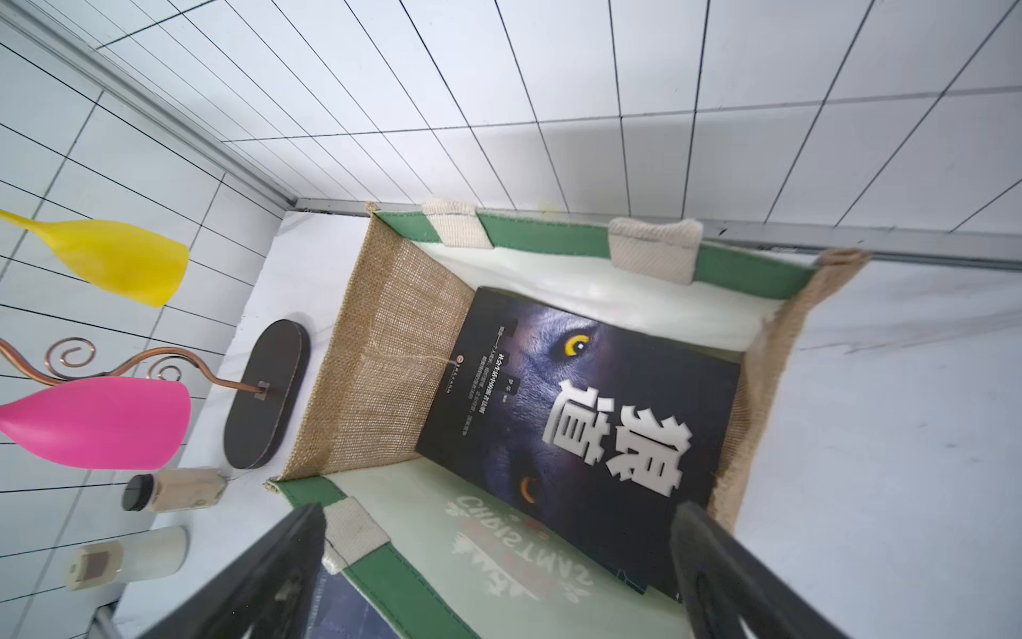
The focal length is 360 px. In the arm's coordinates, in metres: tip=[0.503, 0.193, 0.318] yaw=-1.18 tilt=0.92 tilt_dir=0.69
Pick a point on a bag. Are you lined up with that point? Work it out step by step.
Bag: pixel (459, 568)
Going straight down, the gripper lands at: (592, 497)
Gap right in the picture ≈ -0.071 m
Gap up in the picture ≈ -0.035 m
Picture right, in the arm's axes = (cos(yaw), sin(yaw)) = (cos(-1.18), sin(-1.18)) = (0.381, -0.925)
Picture up, in the arm's axes = (-sin(yaw), cos(yaw)) = (0.925, 0.381)
Move = gap right · picture right + gap up · picture up = -0.071 · (0.381, -0.925) + (-0.035) · (0.925, 0.381) = (-0.059, 0.052) m
Target = tip + move = (0.503, 0.193) + (-0.059, 0.052) = (0.444, 0.245) m
Distance to move = √((-0.059)² + 0.052²) = 0.079 m
Lined up (within 0.02 m)? 0.079 ≥ 0.02, so no
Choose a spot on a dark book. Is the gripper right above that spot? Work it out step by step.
Dark book: pixel (580, 414)
Going straight down, the gripper lands at: (592, 497)
Gap right in the picture ≈ -0.003 m
Gap up in the picture ≈ 0.055 m
Picture right, in the arm's axes = (cos(yaw), sin(yaw)) = (cos(-1.18), sin(-1.18)) = (0.381, -0.925)
Picture up, in the arm's axes = (-sin(yaw), cos(yaw)) = (0.925, 0.381)
Move = gap right · picture right + gap up · picture up = -0.003 · (0.381, -0.925) + 0.055 · (0.925, 0.381) = (0.050, 0.024) m
Target = tip + move = (0.503, 0.193) + (0.050, 0.024) = (0.553, 0.217) m
Distance to move = √(0.050² + 0.024²) = 0.055 m
Lined up (within 0.02 m)? 0.055 ≥ 0.02, so no
